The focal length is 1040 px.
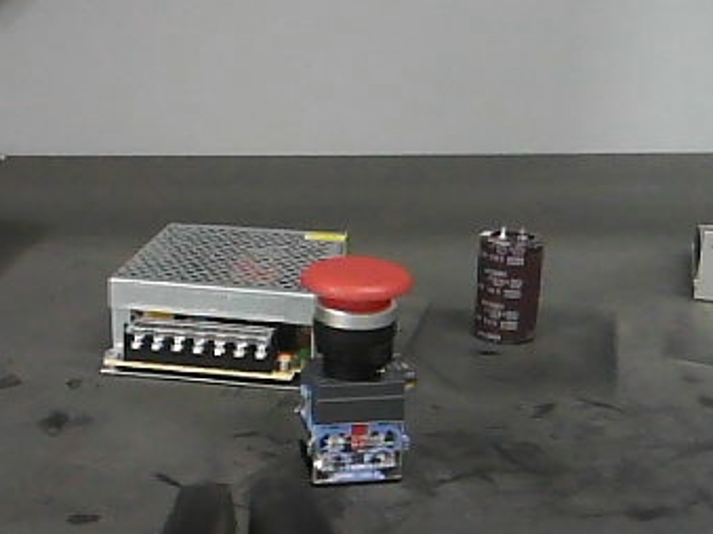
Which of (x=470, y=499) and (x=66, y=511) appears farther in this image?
(x=470, y=499)

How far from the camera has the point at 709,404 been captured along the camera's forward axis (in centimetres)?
45.8

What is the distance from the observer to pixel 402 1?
36.78 inches

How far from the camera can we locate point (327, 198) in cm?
80.4

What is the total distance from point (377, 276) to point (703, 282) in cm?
28.4

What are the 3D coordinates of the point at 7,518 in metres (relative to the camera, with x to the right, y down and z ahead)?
(-0.116, 0.084, 0.337)

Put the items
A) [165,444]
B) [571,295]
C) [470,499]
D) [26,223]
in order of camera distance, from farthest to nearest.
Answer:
[26,223]
[571,295]
[165,444]
[470,499]

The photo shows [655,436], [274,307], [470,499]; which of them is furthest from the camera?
[274,307]

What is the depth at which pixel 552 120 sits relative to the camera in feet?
3.28

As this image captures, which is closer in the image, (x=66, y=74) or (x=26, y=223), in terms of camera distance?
(x=26, y=223)

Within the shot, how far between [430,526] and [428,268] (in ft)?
0.99

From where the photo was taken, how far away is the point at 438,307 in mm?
566

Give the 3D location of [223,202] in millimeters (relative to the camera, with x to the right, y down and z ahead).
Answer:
(-101, -49, 787)

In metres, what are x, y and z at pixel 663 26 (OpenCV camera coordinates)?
(0.273, -0.216, 0.981)

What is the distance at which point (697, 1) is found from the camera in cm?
97.5

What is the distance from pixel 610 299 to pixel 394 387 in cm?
25.5

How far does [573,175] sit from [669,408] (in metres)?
0.48

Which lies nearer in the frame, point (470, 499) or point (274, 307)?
point (470, 499)

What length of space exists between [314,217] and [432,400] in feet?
1.06

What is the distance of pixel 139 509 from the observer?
1.139 ft

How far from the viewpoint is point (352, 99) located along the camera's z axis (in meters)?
0.97

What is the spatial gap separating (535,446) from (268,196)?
0.44m

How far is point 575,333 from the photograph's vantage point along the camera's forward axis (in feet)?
1.76
